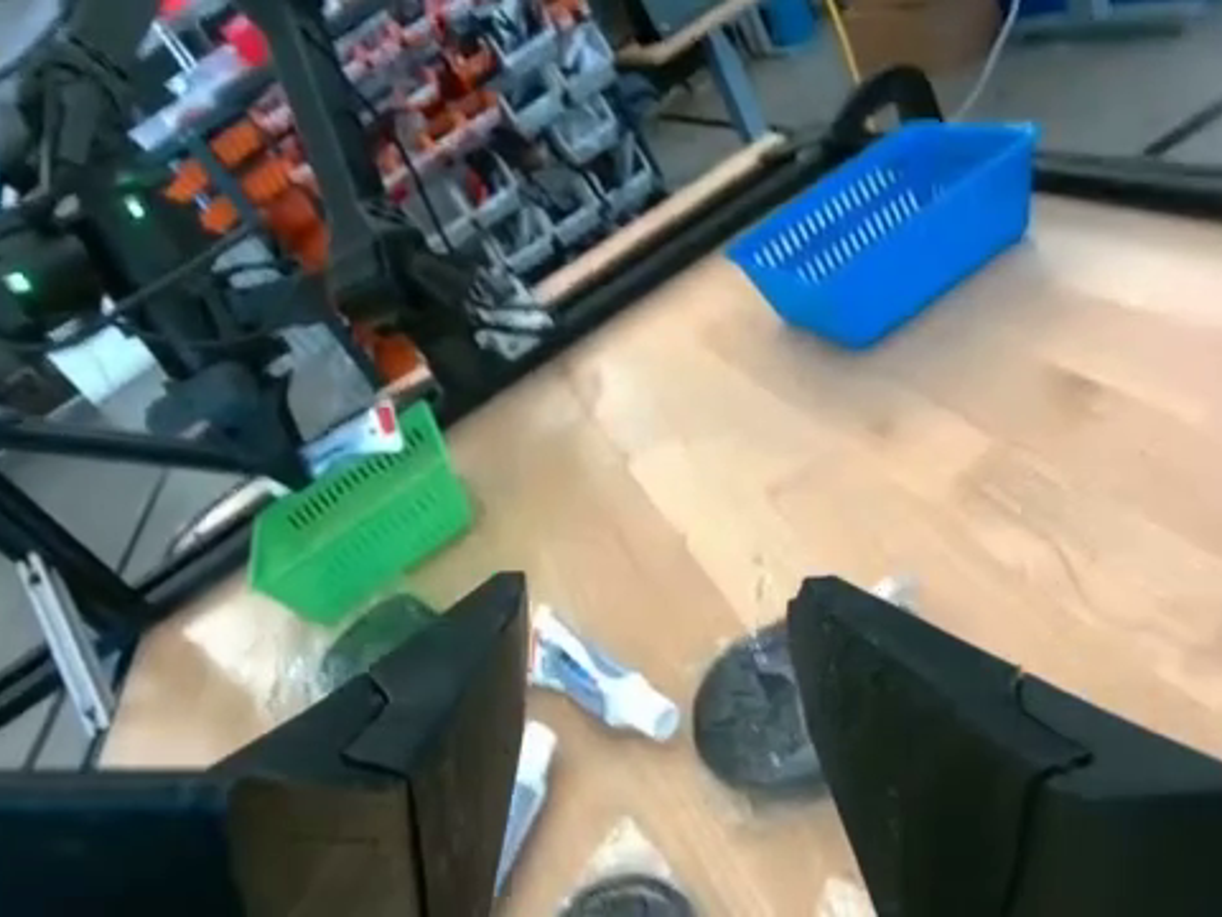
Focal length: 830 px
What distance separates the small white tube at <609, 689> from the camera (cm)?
34.5
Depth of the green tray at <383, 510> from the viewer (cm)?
52.1
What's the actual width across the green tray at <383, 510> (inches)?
5.6
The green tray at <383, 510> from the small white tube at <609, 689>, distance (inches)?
9.1
